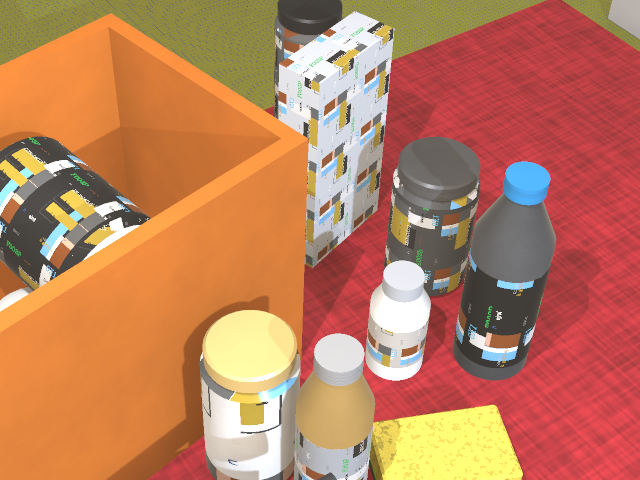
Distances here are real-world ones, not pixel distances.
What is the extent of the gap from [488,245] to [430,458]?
152 mm

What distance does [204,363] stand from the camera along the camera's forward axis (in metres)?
0.693

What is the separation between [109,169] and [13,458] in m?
0.287

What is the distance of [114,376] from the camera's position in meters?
0.672

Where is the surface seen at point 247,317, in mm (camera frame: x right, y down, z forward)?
(-47, 50, 709)

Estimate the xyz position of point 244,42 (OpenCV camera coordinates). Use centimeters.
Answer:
(-17.3, -45.4, 251.0)

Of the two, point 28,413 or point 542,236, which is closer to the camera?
point 28,413

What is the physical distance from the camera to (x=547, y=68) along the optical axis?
1.141 m

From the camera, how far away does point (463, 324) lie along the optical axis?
2.702 ft

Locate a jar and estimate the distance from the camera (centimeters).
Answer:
(250,396), 68.4 centimeters

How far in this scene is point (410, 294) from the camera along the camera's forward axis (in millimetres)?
782

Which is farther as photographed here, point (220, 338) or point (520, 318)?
point (520, 318)

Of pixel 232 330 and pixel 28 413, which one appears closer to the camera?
pixel 28 413

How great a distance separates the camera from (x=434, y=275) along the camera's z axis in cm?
87.8

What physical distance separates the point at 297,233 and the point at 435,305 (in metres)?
0.194

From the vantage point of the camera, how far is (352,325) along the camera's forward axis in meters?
0.877

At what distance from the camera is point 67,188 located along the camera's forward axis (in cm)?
71.1

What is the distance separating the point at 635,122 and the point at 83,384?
2.150ft
